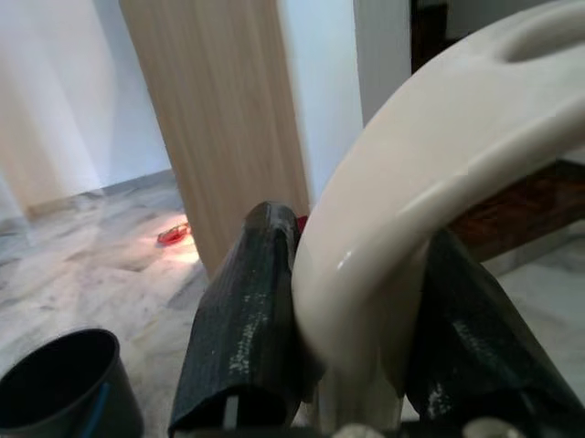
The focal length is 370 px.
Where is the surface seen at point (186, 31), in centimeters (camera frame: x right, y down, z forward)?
(-29.6, -51.5, 104.4)

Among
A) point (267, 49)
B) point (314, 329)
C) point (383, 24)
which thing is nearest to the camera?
point (314, 329)

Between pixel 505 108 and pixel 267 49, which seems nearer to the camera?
pixel 505 108

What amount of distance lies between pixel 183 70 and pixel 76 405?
0.906 meters

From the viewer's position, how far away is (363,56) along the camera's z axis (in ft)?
2.827

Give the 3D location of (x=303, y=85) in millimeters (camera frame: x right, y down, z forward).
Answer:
(35, -399, 1150)

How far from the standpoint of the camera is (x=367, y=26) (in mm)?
837

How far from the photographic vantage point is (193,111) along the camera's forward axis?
1.135 metres

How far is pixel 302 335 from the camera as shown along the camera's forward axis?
0.066 m

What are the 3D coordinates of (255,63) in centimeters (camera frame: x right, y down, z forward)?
(-11.2, -46.5, 114.4)

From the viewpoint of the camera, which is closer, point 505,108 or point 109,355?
point 505,108

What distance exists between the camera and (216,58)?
109.8 centimetres

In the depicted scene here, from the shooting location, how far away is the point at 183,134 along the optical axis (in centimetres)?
115.2

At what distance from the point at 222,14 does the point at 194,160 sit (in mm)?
438

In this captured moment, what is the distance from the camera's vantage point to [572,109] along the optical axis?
2.43 inches

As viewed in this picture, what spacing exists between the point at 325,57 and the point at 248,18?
29.6cm

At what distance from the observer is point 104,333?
3.159ft

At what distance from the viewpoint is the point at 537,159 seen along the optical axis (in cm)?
7.0

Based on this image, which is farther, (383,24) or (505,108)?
(383,24)

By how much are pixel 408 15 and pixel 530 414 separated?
95.1 cm

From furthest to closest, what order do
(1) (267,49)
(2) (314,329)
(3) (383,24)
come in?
1. (1) (267,49)
2. (3) (383,24)
3. (2) (314,329)

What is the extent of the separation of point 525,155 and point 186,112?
1.159 metres

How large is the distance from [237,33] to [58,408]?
1151 millimetres
